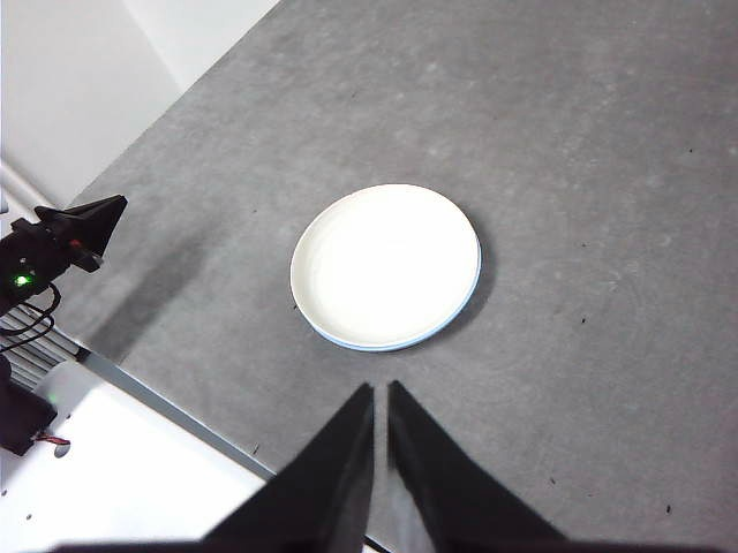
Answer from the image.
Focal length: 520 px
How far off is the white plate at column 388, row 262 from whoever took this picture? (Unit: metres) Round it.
Around 0.56 m
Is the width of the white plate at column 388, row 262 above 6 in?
Yes
